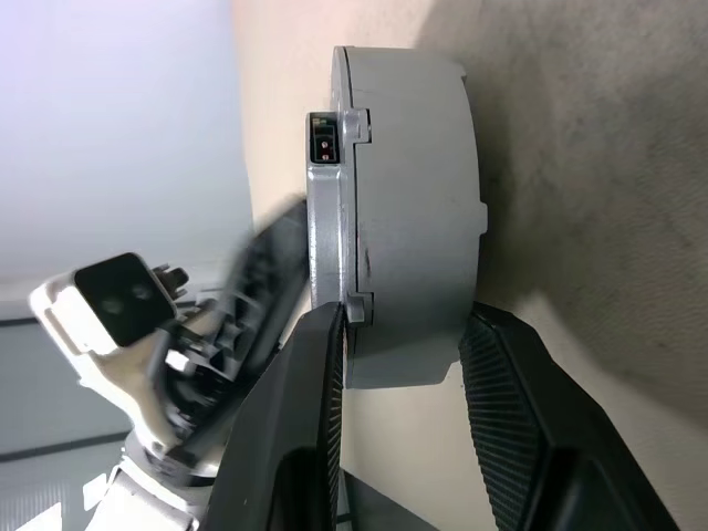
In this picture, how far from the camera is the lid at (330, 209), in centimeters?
9.1
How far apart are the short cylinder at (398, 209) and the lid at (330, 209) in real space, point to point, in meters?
0.015
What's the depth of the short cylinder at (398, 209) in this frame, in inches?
3.3
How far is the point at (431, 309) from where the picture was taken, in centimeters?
8.9
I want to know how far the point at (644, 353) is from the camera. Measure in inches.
3.1
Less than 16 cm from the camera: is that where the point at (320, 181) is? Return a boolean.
True
